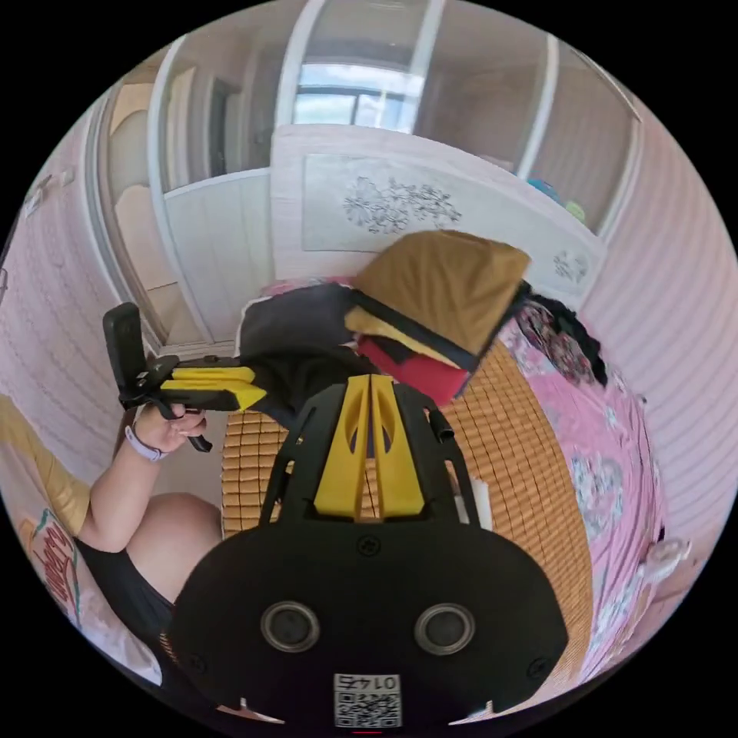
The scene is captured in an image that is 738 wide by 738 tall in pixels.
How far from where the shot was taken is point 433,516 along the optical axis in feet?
0.181

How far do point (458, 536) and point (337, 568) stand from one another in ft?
0.103

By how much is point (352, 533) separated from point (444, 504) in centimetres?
2.9

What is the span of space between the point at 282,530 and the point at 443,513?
4.6 cm

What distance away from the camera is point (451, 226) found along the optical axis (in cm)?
65.6

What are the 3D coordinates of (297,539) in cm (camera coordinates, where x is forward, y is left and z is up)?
(4.4, 1.9, -4.2)

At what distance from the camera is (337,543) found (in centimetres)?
4.4

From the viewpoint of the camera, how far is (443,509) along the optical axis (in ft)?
0.184

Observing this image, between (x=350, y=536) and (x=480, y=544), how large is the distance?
3.4cm

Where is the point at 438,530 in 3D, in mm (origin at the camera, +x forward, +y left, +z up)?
(46, -18, -40)

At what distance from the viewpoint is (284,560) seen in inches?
1.55

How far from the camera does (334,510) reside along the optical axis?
5.8cm

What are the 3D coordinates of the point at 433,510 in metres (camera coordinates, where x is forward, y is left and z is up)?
(0.056, -0.019, -0.040)

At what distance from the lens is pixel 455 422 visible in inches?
17.32

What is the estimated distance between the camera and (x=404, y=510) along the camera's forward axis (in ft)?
0.189

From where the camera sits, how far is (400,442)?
79 millimetres
